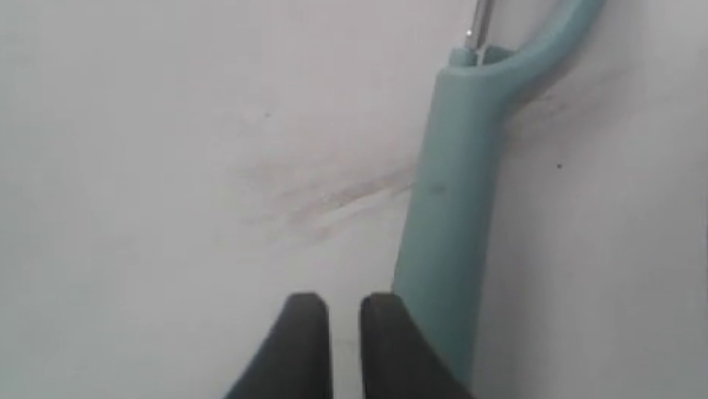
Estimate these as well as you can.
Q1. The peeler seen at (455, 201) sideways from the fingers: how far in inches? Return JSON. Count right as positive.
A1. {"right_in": 1}

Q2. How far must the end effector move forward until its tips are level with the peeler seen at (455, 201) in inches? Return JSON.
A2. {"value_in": 2}

